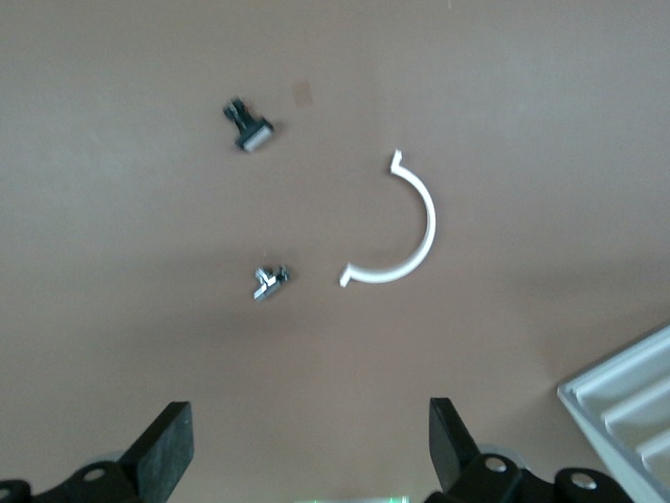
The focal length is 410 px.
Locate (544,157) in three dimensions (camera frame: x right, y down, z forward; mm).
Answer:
(272, -129, 531)

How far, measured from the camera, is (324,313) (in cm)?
59.0

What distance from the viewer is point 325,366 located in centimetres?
60.8

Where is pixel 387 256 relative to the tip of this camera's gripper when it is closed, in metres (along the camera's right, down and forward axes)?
(0.080, -0.062, 0.404)

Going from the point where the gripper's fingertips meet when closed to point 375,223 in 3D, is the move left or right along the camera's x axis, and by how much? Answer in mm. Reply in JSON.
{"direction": "right", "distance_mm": 61}

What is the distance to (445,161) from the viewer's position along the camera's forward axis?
0.538m

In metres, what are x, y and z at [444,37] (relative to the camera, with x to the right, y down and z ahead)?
(0.133, -0.275, 0.506)

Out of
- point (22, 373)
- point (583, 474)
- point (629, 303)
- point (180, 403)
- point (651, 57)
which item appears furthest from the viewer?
point (22, 373)

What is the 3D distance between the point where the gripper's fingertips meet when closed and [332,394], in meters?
0.476

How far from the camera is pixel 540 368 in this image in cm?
59.2

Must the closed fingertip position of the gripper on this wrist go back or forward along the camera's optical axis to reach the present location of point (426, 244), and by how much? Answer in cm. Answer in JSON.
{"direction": "forward", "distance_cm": 38.9}

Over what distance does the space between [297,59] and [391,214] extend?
0.770 feet

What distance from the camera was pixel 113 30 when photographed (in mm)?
521

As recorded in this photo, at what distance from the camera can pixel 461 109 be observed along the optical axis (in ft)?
1.717

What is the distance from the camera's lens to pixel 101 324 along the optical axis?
2.001ft

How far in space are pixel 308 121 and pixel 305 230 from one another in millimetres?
145

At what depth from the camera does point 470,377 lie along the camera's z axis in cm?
60.1

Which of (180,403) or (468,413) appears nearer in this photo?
(180,403)

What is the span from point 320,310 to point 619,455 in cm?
40.1

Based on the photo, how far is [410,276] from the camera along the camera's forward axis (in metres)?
0.573

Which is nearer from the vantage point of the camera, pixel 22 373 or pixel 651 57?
pixel 651 57

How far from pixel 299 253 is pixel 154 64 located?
0.313 meters

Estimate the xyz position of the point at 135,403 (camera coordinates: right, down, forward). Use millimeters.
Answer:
(-320, 233, 636)

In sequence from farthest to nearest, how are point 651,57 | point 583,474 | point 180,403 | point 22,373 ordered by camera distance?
point 22,373 > point 651,57 > point 180,403 > point 583,474

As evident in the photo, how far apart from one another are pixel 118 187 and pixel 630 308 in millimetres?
739

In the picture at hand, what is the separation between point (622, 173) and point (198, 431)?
0.720 meters
